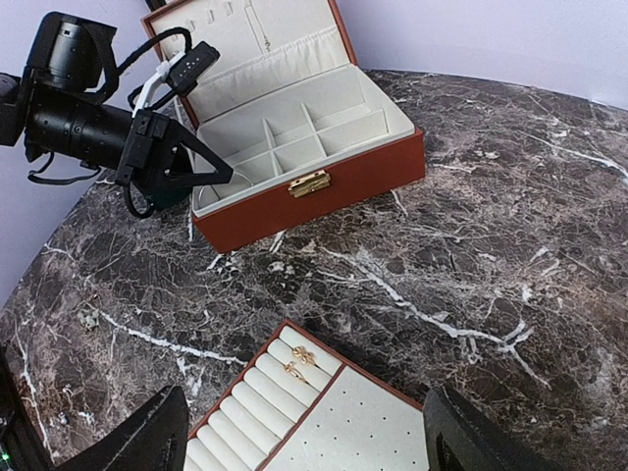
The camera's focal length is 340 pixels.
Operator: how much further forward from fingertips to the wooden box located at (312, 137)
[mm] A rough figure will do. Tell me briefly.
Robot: About 313 millimeters, forward only.
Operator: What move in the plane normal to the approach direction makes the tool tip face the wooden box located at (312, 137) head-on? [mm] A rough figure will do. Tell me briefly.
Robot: 7 millimeters to the right and 29 millimeters up, roughly.
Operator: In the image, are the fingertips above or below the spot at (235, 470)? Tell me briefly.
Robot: The fingertips appear above the spot at (235, 470) in the image.
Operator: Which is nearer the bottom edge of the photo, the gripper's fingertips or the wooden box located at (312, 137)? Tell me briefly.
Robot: The gripper's fingertips are nearer the bottom of the photo than the wooden box located at (312, 137).
